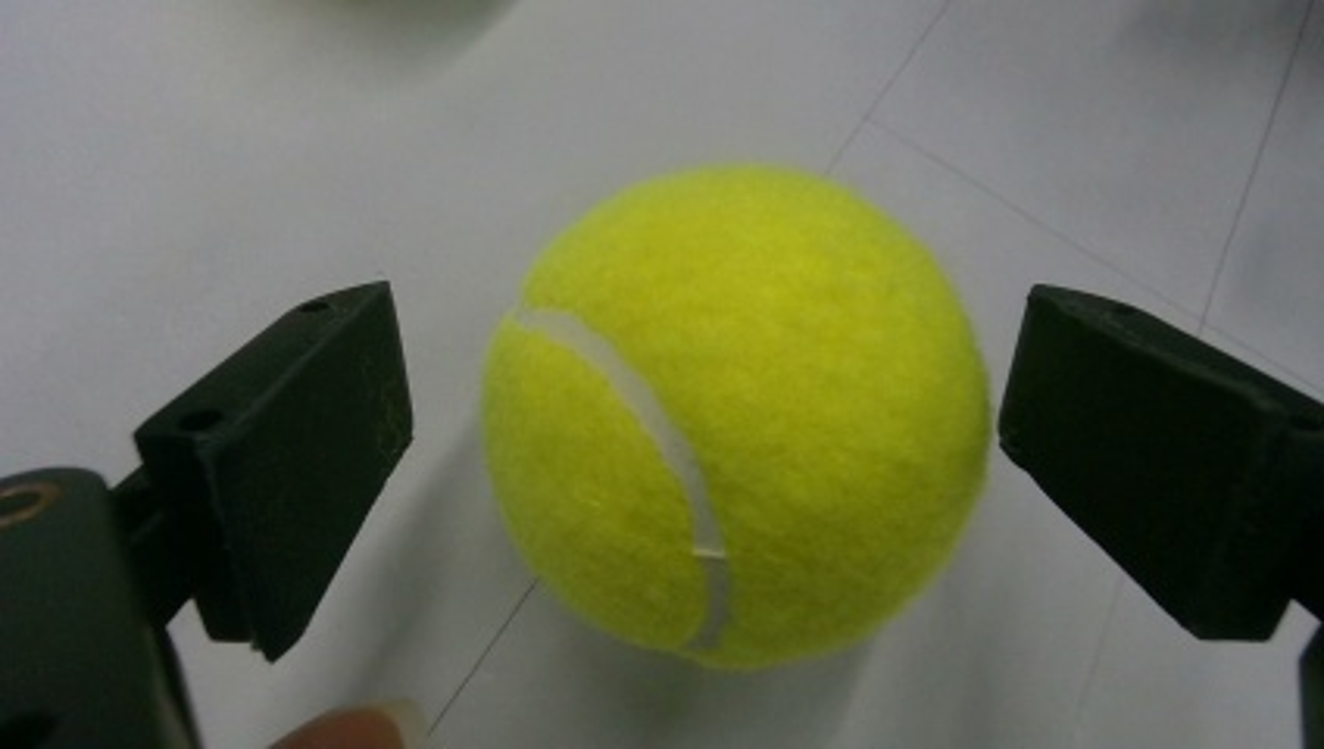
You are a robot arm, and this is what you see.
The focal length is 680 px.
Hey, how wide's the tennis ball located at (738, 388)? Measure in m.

That'd be about 0.056 m.

